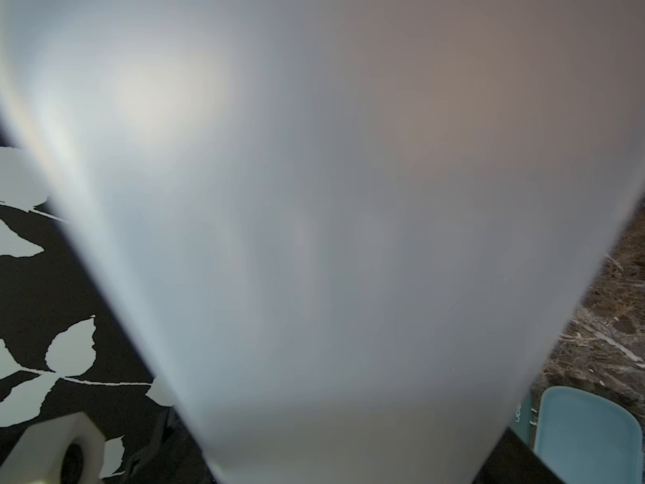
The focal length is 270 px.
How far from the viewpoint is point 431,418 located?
5.8cm

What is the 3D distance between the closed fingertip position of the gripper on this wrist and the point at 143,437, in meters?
0.69

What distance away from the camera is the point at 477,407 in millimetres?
60

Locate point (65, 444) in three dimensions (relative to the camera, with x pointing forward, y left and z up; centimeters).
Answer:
(13.1, 11.8, -8.7)

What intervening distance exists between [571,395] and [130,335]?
669 mm

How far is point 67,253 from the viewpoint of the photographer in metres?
0.45

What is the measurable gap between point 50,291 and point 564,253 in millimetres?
614

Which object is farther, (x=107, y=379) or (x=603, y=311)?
(x=107, y=379)

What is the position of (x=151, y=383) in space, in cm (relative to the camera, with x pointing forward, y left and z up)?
(56.9, 34.4, -26.8)

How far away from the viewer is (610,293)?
271mm

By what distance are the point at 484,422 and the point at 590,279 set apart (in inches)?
13.64

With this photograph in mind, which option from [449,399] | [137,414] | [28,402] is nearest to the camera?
[449,399]

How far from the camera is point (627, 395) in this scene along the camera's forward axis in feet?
0.79

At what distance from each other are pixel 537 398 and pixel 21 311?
0.70m

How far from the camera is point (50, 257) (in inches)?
17.28

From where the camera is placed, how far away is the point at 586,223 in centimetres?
6.2

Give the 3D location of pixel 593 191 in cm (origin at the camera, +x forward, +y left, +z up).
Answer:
(5.8, -6.2, 1.1)

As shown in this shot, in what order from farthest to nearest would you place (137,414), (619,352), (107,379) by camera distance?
(137,414) → (107,379) → (619,352)

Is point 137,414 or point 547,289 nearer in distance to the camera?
point 547,289

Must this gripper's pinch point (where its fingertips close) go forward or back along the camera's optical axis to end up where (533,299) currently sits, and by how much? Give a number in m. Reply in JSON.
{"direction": "back", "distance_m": 0.031}

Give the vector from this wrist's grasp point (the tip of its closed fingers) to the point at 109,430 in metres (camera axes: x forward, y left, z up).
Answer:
(0.436, 0.405, -0.276)

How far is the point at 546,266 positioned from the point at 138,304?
10.5cm

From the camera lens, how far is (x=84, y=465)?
5.43 inches

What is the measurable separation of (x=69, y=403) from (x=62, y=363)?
7.2cm

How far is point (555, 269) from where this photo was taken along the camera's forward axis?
6.3cm

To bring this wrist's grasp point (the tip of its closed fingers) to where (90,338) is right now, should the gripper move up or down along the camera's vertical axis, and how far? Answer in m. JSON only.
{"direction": "down", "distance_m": 0.102}

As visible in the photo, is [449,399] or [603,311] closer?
[449,399]
